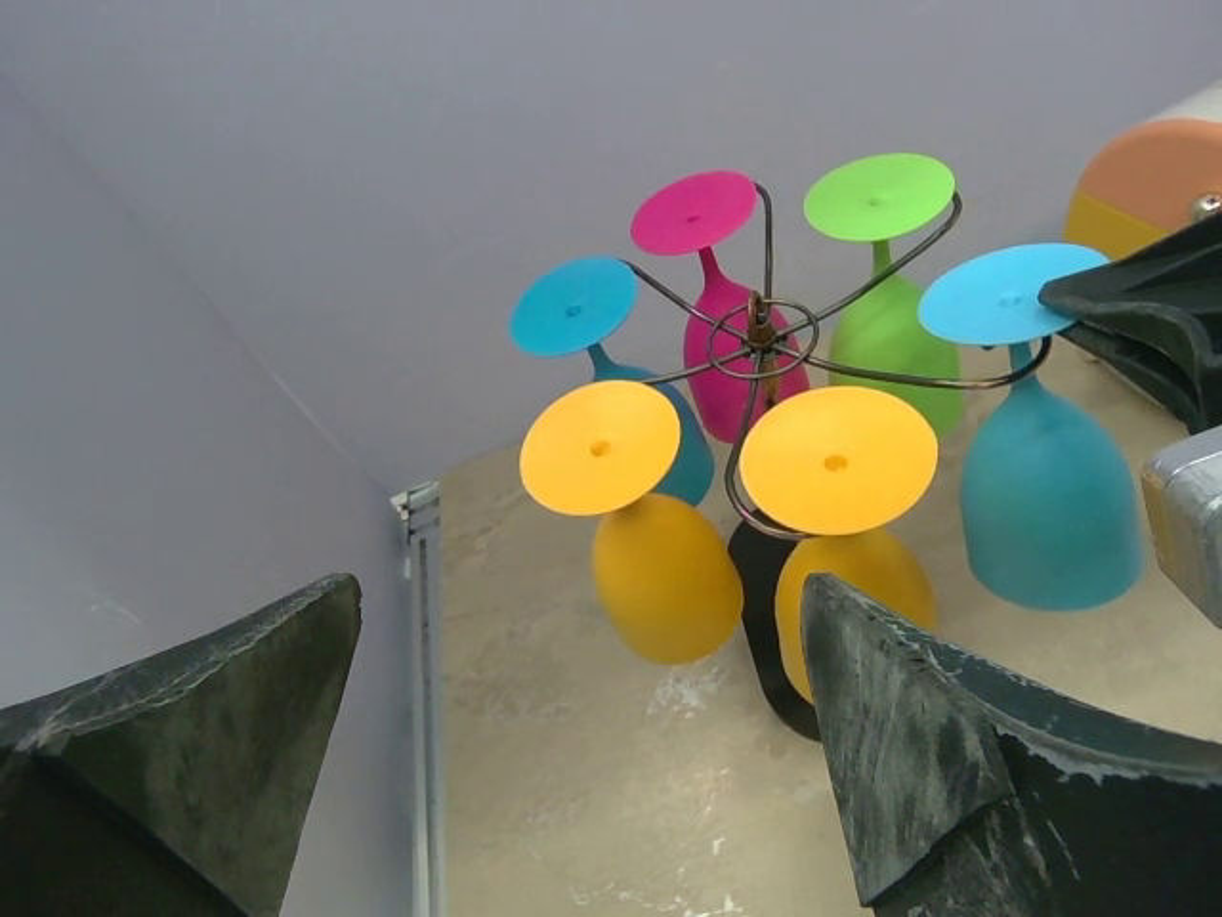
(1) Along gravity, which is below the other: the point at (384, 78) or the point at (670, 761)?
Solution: the point at (670, 761)
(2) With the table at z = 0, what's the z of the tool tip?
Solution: about 458 millimeters
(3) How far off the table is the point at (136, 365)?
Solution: about 337 millimeters
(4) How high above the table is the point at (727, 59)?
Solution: about 304 millimeters
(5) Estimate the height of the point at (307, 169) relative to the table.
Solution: about 359 millimeters
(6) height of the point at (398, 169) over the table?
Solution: about 330 millimeters
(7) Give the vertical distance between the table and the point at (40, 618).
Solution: about 338 millimeters
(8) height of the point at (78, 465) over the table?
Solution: about 348 millimeters
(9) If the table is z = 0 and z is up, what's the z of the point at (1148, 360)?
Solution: about 360 millimeters
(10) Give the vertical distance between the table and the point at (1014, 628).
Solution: about 0 millimeters
